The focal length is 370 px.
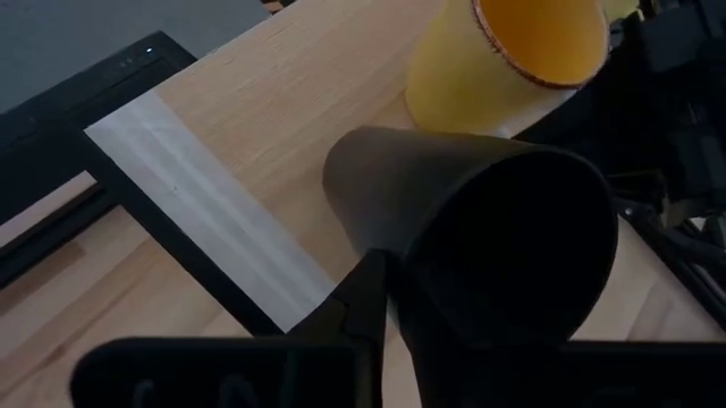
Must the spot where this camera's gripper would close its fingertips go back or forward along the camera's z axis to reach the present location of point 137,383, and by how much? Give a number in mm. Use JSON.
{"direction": "back", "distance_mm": 74}

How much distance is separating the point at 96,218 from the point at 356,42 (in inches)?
10.04

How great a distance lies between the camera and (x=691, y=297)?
1.754 feet

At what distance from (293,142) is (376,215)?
119 mm

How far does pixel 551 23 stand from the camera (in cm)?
19.8

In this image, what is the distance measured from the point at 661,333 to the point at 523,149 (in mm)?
575

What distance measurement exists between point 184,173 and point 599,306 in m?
0.508

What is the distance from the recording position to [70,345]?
0.929 feet

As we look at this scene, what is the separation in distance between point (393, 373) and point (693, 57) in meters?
0.338

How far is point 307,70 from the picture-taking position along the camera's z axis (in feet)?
0.773

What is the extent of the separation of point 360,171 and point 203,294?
23.6cm

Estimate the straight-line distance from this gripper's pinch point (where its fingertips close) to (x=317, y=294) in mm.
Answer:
112

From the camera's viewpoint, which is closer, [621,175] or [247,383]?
[247,383]

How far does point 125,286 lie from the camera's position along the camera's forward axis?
30.3 centimetres

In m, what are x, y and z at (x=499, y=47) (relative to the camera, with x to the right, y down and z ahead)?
(0.060, -0.072, 0.164)

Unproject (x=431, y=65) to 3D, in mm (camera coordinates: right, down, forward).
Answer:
(38, -81, 209)

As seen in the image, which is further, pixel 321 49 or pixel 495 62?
pixel 321 49

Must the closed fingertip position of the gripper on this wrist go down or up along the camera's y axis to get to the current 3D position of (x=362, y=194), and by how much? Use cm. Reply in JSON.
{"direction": "up", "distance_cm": 2.4}

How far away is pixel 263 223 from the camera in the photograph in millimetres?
208

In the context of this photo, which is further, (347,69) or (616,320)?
(616,320)

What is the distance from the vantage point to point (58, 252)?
11.47 inches

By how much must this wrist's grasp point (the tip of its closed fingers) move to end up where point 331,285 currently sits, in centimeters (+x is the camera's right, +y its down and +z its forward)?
(-3.0, 2.6, 10.4)

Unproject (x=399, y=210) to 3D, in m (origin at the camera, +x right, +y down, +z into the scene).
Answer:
(0.010, 0.001, 0.109)

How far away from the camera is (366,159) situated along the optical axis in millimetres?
157

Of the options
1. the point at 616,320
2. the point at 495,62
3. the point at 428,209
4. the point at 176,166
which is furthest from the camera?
the point at 616,320

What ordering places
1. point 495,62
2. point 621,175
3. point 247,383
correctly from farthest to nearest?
point 495,62 > point 621,175 > point 247,383

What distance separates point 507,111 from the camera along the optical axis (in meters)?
0.195
